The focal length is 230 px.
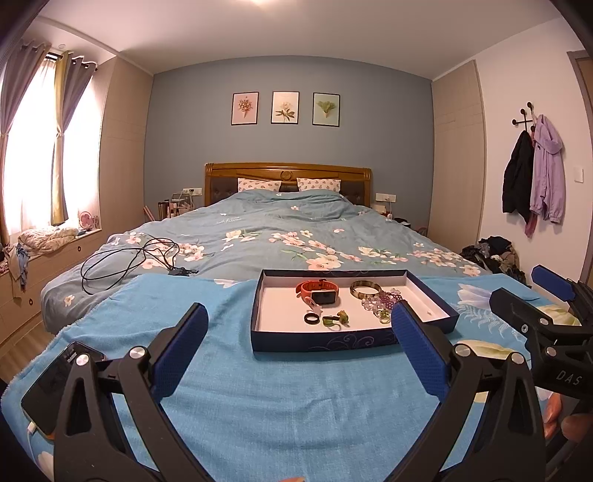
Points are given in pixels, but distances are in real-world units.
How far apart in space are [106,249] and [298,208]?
1.484 meters

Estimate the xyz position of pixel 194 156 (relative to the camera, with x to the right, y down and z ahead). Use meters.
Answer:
(-1.209, -0.952, 2.312)

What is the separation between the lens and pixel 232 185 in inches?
90.33

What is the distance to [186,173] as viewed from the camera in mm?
2359

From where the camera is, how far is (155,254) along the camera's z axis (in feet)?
2.516

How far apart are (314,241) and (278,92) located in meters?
2.025

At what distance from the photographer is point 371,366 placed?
0.745 feet

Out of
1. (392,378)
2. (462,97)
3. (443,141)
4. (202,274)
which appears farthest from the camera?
(443,141)

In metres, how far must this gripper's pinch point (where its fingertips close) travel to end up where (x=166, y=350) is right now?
0.081

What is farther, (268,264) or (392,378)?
(268,264)

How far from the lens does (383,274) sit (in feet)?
1.435

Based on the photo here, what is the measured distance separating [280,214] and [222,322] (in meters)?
1.168

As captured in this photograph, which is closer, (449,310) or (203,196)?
(449,310)

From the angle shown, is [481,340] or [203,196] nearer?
[481,340]

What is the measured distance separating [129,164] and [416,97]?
3516 millimetres

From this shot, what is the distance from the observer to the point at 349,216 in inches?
71.21

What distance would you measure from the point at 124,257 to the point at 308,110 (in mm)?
2256

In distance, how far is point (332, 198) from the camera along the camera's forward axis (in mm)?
2053

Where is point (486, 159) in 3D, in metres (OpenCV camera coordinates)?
(1.706, -0.723, 1.458)

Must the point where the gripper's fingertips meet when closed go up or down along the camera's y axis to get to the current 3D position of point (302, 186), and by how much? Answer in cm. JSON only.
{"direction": "up", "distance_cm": 55.2}

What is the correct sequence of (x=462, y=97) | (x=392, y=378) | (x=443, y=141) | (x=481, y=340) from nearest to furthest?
(x=392, y=378), (x=481, y=340), (x=462, y=97), (x=443, y=141)

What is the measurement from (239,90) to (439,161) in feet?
8.044

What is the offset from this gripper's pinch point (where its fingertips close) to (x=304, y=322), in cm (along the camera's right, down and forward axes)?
(0.7, 8.5, 18.4)

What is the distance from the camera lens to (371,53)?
180.9cm

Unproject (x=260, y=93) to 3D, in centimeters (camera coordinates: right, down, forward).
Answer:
(-42.6, -161.7, 214.7)

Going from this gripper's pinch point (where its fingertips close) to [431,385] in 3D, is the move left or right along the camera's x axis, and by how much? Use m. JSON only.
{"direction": "right", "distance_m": 0.049}

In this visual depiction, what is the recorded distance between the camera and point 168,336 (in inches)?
2.95
